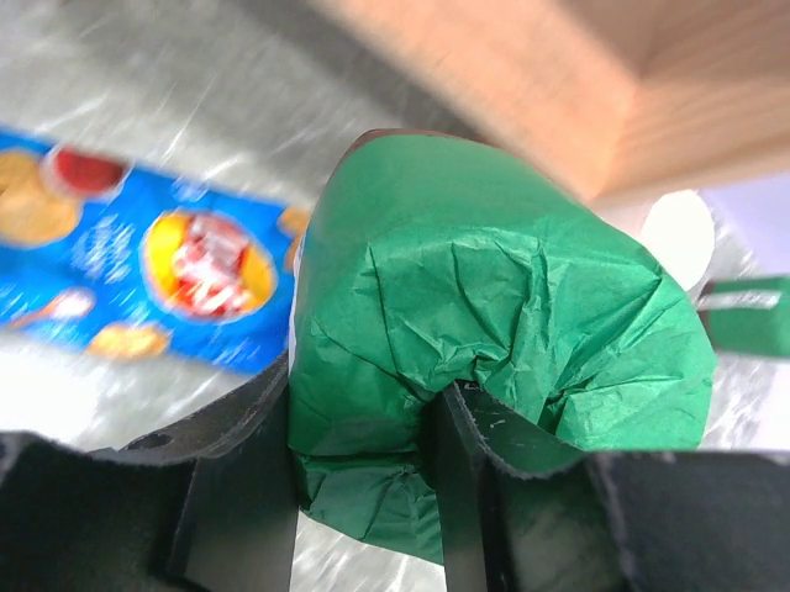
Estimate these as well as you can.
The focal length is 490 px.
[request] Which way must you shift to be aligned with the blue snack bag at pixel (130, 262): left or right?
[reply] Left
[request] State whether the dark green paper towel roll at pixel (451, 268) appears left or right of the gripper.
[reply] Right
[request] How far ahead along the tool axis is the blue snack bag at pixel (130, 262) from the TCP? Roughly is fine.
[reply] Approx. 15 centimeters
